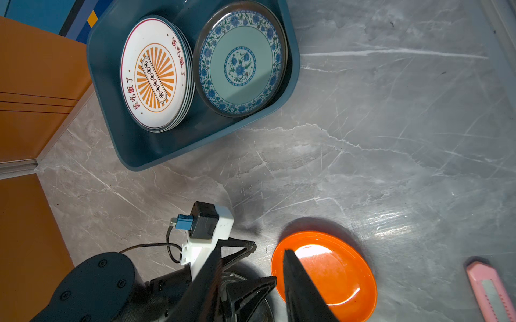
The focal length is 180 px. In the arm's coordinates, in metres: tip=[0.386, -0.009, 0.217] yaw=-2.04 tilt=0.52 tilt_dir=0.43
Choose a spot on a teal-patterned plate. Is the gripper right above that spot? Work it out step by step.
Teal-patterned plate: pixel (240, 61)
Going straight down, the gripper lands at: (304, 171)
Gap right in the picture ≈ -0.099 m
Gap up in the picture ≈ 0.156 m
Picture right, in the arm's axes = (cos(yaw), sin(yaw)) = (cos(-2.04), sin(-2.04)) = (-0.452, -0.892)
Picture up, in the arm's axes = (-sin(yaw), cos(yaw)) = (0.892, -0.452)
Move = gap right · picture right + gap up · picture up = -0.099 · (-0.452, -0.892) + 0.156 · (0.892, -0.452) = (0.184, 0.018) m
Target = tip + move = (0.386, -0.009) + (0.184, 0.018) = (0.570, 0.009) m
Distance to move = √(0.184² + 0.018²) = 0.185 m
Lined up (within 0.02 m)? 0.185 ≥ 0.02, so no
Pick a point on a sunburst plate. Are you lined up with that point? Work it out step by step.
Sunburst plate: pixel (153, 75)
Going straight down, the gripper lands at: (304, 171)
Gap right in the picture ≈ -0.269 m
Gap up in the picture ≈ 0.150 m
Picture right, in the arm's axes = (cos(yaw), sin(yaw)) = (cos(-2.04), sin(-2.04)) = (-0.452, -0.892)
Picture up, in the arm's axes = (-sin(yaw), cos(yaw)) = (0.892, -0.452)
Move = gap right · picture right + gap up · picture up = -0.269 · (-0.452, -0.892) + 0.150 · (0.892, -0.452) = (0.255, 0.172) m
Target = tip + move = (0.386, -0.009) + (0.255, 0.172) = (0.641, 0.163) m
Distance to move = √(0.255² + 0.172²) = 0.308 m
Lined up (within 0.02 m)? 0.308 ≥ 0.02, so no
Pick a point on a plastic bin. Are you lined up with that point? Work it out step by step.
Plastic bin: pixel (145, 150)
Going straight down, the gripper lands at: (304, 171)
Gap right in the picture ≈ -0.310 m
Gap up in the picture ≈ 0.018 m
Picture right, in the arm's axes = (cos(yaw), sin(yaw)) = (cos(-2.04), sin(-2.04)) = (-0.452, -0.892)
Picture up, in the arm's axes = (-sin(yaw), cos(yaw)) = (0.892, -0.452)
Move = gap right · picture right + gap up · picture up = -0.310 · (-0.452, -0.892) + 0.018 · (0.892, -0.452) = (0.156, 0.268) m
Target = tip + move = (0.386, -0.009) + (0.156, 0.268) = (0.542, 0.259) m
Distance to move = √(0.156² + 0.268²) = 0.310 m
Lined up (within 0.02 m)? 0.310 ≥ 0.02, so no
